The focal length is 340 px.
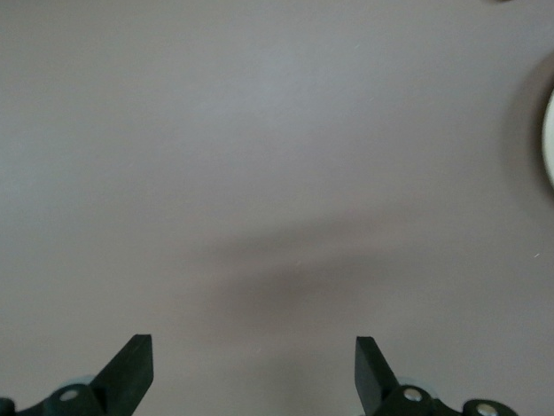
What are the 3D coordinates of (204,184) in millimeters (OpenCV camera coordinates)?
(-109, -36, 516)

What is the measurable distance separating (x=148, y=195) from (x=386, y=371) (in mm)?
475

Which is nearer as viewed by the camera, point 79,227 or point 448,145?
point 448,145

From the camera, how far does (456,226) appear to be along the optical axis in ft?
1.689

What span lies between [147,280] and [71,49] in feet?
1.182

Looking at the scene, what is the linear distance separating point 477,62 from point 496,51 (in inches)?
1.14

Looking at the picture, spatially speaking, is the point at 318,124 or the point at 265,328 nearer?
the point at 318,124

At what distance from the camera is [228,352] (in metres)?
0.563

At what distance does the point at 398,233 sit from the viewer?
0.519 meters

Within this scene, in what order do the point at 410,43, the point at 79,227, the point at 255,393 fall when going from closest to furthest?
the point at 410,43 < the point at 79,227 < the point at 255,393

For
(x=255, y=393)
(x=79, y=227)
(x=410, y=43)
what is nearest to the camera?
(x=410, y=43)

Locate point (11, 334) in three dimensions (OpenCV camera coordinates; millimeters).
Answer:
(-451, 215, 575)

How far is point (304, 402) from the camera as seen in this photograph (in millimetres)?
573

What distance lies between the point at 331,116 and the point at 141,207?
317 millimetres

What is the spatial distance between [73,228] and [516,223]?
68.2 cm

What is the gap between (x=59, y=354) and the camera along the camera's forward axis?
578 millimetres

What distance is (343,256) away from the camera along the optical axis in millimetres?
528

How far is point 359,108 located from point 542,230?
1.088 feet

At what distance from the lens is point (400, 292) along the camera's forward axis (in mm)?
535

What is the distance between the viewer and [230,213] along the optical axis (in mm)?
517

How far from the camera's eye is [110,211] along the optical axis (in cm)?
53.2

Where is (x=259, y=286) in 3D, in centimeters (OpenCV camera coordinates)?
(-2.8, 12.4, 54.0)

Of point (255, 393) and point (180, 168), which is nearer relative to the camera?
point (180, 168)
